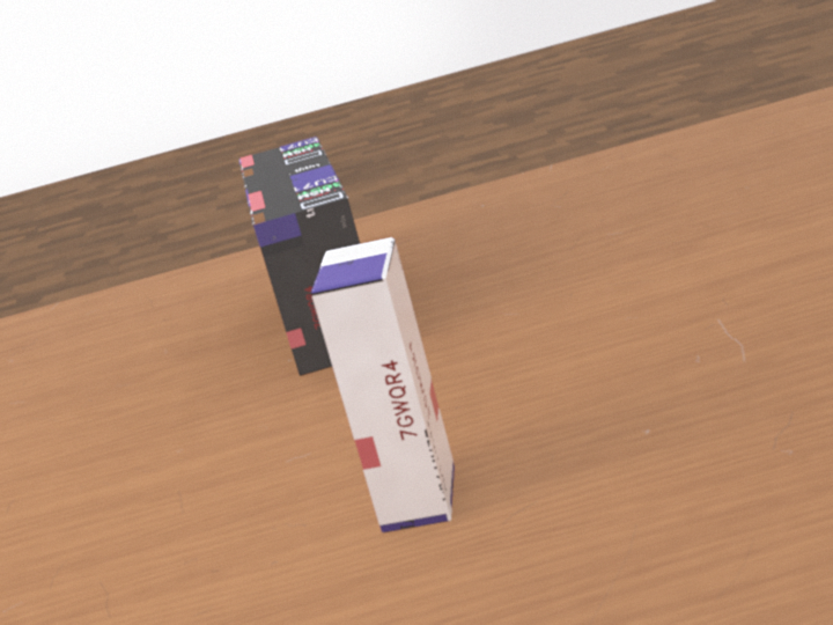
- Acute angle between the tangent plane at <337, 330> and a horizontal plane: 90 deg
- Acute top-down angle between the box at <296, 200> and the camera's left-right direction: 80 deg
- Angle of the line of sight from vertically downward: 69 deg
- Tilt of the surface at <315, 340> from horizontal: 90 deg
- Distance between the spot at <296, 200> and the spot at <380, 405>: 18cm
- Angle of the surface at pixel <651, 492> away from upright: 90 deg
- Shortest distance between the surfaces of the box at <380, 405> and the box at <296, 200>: 12cm
